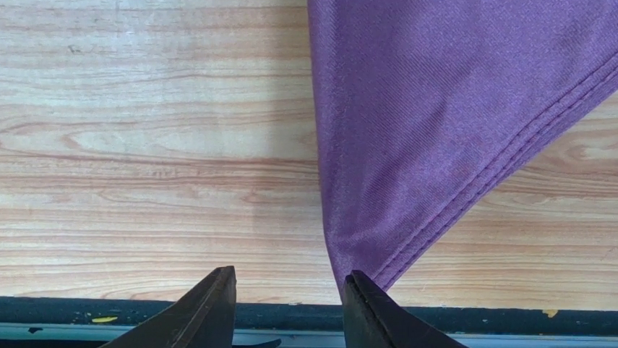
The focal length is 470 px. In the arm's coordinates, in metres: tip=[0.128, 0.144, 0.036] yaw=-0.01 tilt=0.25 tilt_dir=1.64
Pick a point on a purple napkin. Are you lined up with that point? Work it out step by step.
Purple napkin: at (470, 56)
Spot straight below the gripper: (289, 229)
Error right in the picture ≈ 0.051 m
Error up in the picture ≈ 0.063 m
Picture right, in the arm's axes = (cos(yaw), sin(yaw)) = (cos(-0.01), sin(-0.01)) = (1.000, -0.010)
Picture up, in the arm's axes = (-sin(yaw), cos(yaw)) = (0.010, 1.000)
Move = error right × picture right + error up × picture up = 0.051 × (1.000, -0.010) + 0.063 × (0.010, 1.000) = (0.052, 0.062) m
Goal = tip + move = (0.128, 0.144) + (0.052, 0.062) = (0.180, 0.206) m
Distance to move = √(0.052² + 0.062²) = 0.081 m
Lined up (within 0.02 m)? 0.081 ≥ 0.02, so no
